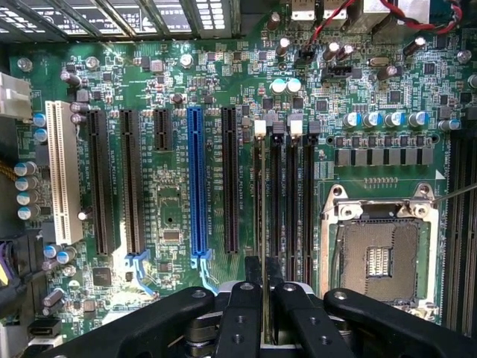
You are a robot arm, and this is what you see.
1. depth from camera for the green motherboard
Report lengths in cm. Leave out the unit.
17.6
